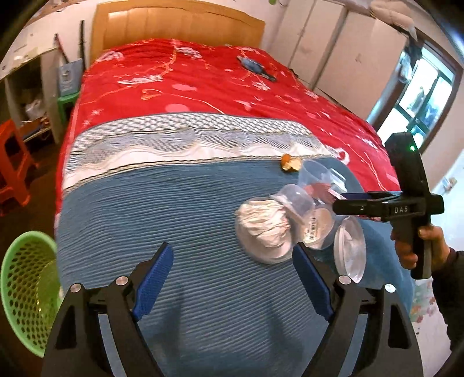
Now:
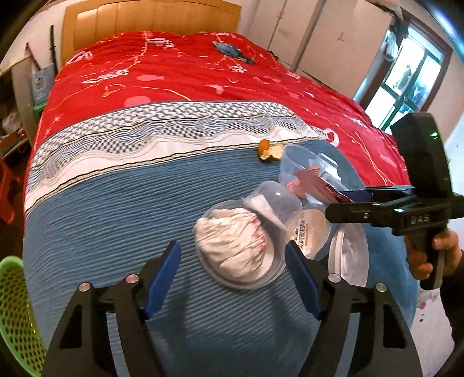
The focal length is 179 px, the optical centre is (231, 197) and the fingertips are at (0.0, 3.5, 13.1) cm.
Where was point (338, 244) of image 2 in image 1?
[341, 238]
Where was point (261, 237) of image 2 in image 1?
[286, 221]
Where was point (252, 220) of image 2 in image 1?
[281, 209]
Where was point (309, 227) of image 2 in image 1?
[319, 222]
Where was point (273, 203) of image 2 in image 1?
[294, 200]
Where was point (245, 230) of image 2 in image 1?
[276, 214]
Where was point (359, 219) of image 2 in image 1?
[357, 211]
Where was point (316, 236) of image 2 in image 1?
[324, 229]
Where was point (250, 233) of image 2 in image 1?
[279, 217]
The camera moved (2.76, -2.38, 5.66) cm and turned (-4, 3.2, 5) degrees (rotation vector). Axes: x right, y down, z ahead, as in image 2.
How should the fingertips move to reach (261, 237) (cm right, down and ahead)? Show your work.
In image 1: (286, 221)
Lens distortion: small
Corrected for the turn = (286, 221) rotated by (4, -3.2, -5) degrees = (276, 204)
Parallax in y = 204 − 237 = -33 px
Pixels from centre = 204 − 197 = 7 px
Depth = (focal length × move down − pixels from centre × move ahead) ÷ parallax = (179 × (-2.38) − 7 × 5.66) ÷ (-33) = (-426.02 − 39.62) ÷ (-33) = -465.64 ÷ (-33) = 14.1 cm
Right of the camera ≈ 2.4 cm
Down from the camera ≈ 3.3 cm
Offset = (right, down, depth) − fingertips = (2.4, 3.3, 14.1) − (0.0, 3.5, 13.1) = (2.4, -0.2, 1.0) cm
Is that point where the fingertips would close? maybe
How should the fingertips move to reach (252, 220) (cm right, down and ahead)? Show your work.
In image 1: (281, 209)
Lens distortion: small
Corrected for the turn = (281, 209) rotated by (4, -3.2, -5) degrees = (271, 193)
Parallax in y = 193 − 220 = -27 px
Pixels from centre = 193 − 197 = -4 px
Depth = (focal length × move down − pixels from centre × move ahead) ÷ parallax = (179 × (-2.38) − (-4) × 5.66) ÷ (-27) = (-426.02 − (-22.64)) ÷ (-27) = -403.38 ÷ (-27) = 14.9 cm
Right of the camera = (x − centre x) × depth ÷ focal length = (252 − 231) × 14.9 ÷ 179 = 1.7 cm
Down from the camera = (y − centre y) × depth ÷ focal length = (220 − 197) × 14.9 ÷ 179 = 1.9 cm
Offset = (right, down, depth) − fingertips = (1.7, 1.9, 14.9) − (0.0, 3.5, 13.1) = (1.7, -1.6, 1.8) cm
Is that point where the fingertips would close? no
